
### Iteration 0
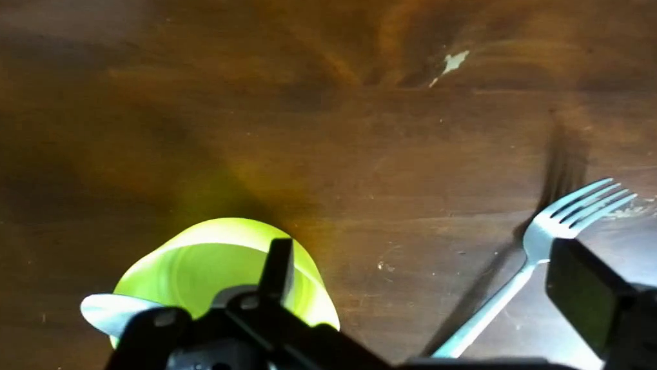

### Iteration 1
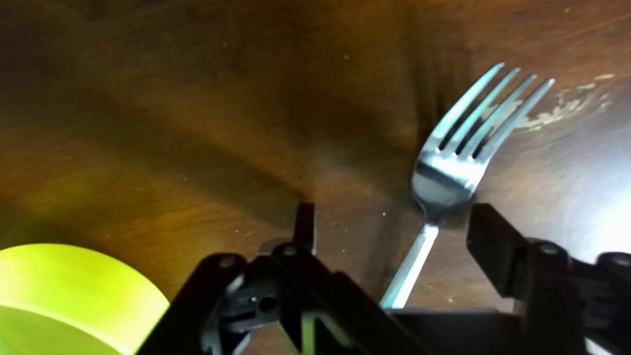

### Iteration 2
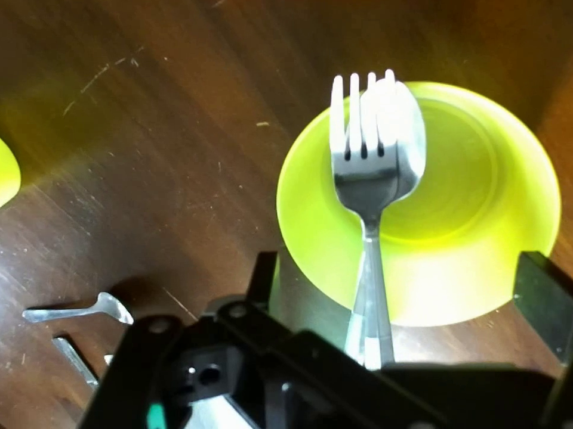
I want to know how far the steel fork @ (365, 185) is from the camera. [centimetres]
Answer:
roughly 17.6 centimeters
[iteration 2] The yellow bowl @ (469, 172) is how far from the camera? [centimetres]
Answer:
roughly 21.4 centimeters
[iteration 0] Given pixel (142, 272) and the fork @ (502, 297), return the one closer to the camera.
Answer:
pixel (142, 272)
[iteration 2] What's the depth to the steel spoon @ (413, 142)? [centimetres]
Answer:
roughly 16.1 centimeters
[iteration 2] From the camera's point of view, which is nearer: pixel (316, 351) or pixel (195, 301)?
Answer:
pixel (316, 351)
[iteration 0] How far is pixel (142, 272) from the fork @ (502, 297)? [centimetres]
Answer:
roughly 20.6 centimeters
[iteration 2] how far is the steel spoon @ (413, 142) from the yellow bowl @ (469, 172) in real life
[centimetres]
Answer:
roughly 6.9 centimeters
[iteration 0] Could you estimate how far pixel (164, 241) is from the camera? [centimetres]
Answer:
roughly 27.5 centimeters
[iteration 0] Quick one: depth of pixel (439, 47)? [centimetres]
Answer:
roughly 23.1 centimeters
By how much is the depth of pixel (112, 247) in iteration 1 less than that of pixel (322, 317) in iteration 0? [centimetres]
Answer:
7.1 centimeters
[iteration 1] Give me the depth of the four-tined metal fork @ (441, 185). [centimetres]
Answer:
roughly 15.1 centimeters
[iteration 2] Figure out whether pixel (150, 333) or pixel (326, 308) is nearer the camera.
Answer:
pixel (150, 333)
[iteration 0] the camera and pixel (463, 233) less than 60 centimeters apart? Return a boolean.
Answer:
true
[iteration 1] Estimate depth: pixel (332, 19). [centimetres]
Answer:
roughly 12.9 centimeters
